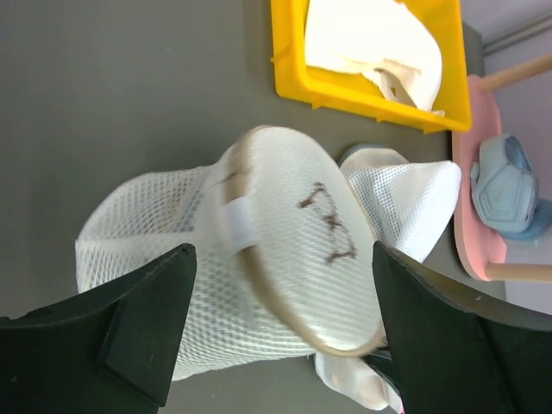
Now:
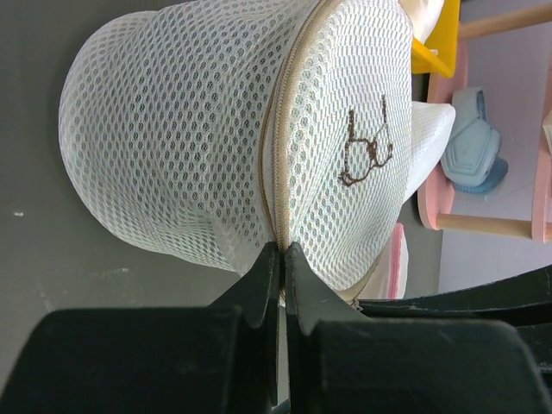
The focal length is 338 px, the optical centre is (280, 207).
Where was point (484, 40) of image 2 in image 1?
[513, 87]
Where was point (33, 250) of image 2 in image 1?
hidden
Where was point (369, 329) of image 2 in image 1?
on the gripper
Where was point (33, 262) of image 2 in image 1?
hidden
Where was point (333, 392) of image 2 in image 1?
on the gripper
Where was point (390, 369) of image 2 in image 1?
on the gripper
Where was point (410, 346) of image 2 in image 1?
on the gripper
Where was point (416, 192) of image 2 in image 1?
[456, 243]
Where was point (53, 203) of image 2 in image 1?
hidden
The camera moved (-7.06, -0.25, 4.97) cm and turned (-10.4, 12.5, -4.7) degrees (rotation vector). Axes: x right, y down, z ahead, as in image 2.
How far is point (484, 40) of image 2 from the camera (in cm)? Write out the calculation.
In image 1: (513, 87)
Lens distortion: small
With the camera's turn undone = (513, 87) rotated by (10.4, -12.5, 4.7) degrees = (440, 49)
Parallax in x = 440 - 484 = -44 px
Pixels from centre = 440 - 280 = 160 px
Depth = (focal length * move right - pixels from centre * move ahead) / parallax = (338 * (-7.06) - 160 * 4.97) / (-44) = (-2386.28 - 795.2) / (-44) = -3181.48 / (-44) = 72.3 cm
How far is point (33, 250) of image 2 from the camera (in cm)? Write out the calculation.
In image 1: hidden, so can't triangulate
Estimated depth ≈ 18.7 cm
